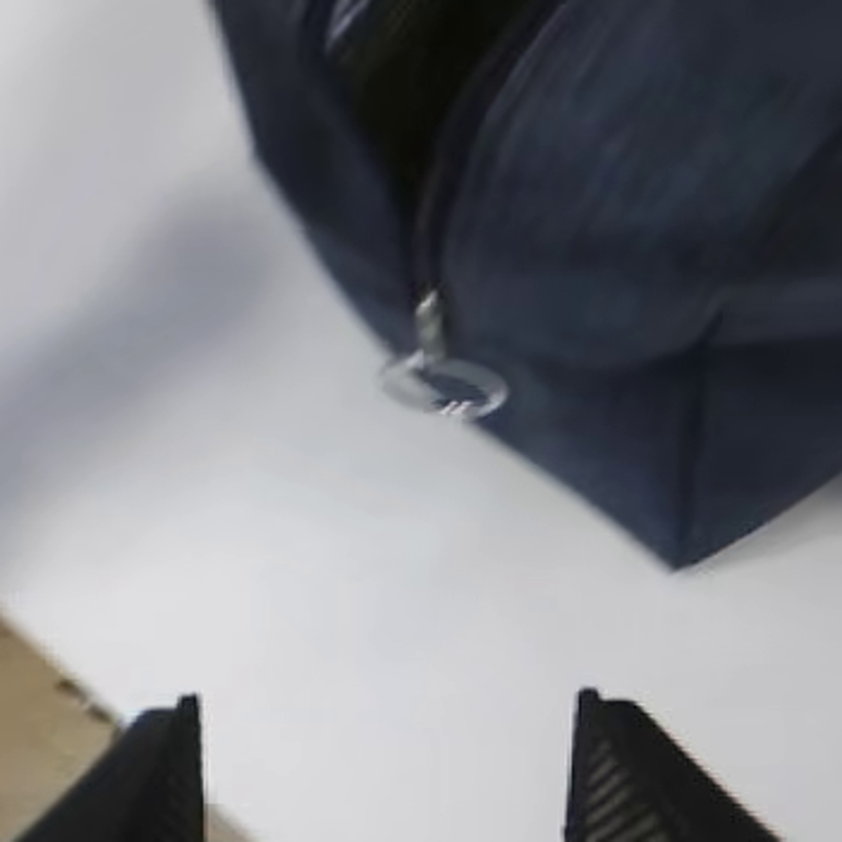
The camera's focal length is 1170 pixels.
Question: Give the fingertip-relative position of the bag @ (697, 245), gripper frame. Use cm. Format: JSON Count left and down and forward as positive.
Answer: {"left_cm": -5.1, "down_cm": -3.8, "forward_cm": 8.1}

